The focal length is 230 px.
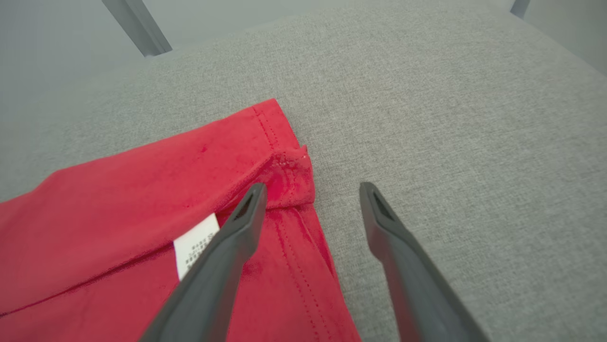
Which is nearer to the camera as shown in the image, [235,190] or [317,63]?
[235,190]

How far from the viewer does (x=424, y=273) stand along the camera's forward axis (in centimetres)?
6.4

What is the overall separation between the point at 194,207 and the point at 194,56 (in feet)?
0.683

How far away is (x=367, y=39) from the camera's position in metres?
0.227

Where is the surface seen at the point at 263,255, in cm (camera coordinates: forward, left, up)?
(12.2, 2.1, -4.4)

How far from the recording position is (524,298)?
0.106 meters

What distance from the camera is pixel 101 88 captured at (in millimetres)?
257

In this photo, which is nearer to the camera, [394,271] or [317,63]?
[394,271]

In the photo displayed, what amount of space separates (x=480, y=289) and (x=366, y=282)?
54mm

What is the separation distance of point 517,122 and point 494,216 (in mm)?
78

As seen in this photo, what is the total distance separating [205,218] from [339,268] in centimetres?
7.5

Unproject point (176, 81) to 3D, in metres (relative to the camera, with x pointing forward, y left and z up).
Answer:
(0.234, 0.129, 0.089)

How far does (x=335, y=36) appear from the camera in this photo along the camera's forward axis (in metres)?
0.239

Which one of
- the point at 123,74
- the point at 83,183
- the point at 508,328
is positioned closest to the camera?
the point at 508,328

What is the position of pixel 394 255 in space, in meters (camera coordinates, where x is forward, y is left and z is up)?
(0.072, -0.028, -0.026)

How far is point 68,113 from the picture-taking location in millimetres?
234

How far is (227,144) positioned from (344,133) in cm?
8.1

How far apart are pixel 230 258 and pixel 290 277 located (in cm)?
5.3

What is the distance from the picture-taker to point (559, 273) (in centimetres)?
10.9

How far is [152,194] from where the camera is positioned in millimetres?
141

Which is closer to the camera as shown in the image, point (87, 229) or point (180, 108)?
point (87, 229)

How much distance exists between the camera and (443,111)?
6.58 inches

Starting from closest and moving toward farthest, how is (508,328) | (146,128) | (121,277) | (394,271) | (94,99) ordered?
1. (394,271)
2. (508,328)
3. (121,277)
4. (146,128)
5. (94,99)
